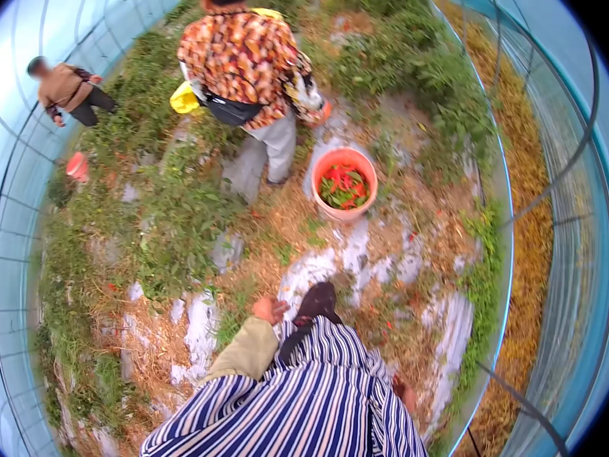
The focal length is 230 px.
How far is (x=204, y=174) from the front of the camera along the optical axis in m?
1.482

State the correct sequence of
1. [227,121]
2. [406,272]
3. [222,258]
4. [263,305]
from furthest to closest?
[222,258] → [406,272] → [227,121] → [263,305]

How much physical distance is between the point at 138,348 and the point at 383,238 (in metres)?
1.939

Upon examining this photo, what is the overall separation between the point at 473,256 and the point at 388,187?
2.372 feet

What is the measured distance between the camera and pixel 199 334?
1.291m

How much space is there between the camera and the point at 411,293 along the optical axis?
1.195 meters

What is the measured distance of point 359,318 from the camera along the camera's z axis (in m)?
1.172

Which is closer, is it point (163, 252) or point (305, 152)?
point (163, 252)

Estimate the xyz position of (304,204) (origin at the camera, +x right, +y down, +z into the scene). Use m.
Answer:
(0.004, -0.148, 1.441)

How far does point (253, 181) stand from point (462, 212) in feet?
4.605

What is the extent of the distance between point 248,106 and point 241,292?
104.6 cm

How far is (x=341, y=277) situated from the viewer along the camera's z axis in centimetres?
122.8

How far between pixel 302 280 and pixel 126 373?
1745mm

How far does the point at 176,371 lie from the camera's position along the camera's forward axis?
1.219 meters

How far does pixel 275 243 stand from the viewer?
145.5 centimetres

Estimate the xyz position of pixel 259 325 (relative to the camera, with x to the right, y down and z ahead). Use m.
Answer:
(-0.099, 0.218, 0.482)

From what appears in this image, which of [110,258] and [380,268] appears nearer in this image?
[380,268]

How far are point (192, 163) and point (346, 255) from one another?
1.096 metres

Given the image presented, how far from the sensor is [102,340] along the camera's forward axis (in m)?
1.252

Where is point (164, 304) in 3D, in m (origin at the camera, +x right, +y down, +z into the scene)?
(-0.972, 0.536, 1.361)

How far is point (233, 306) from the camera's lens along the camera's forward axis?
52.50 inches

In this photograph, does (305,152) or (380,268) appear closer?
(380,268)

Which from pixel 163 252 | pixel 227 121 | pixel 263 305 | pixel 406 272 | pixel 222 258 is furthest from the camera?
pixel 222 258
